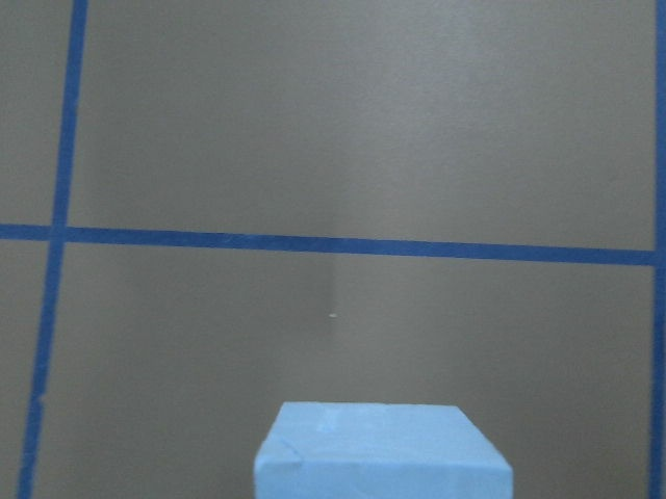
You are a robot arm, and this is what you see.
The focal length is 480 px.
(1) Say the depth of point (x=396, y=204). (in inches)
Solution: 12.4 inches
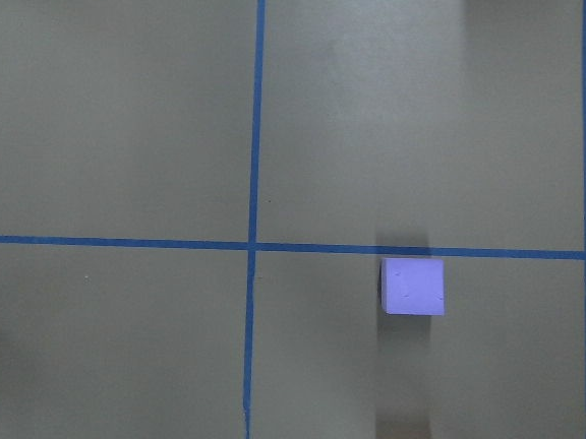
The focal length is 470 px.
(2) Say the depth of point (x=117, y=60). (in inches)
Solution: 24.4 inches
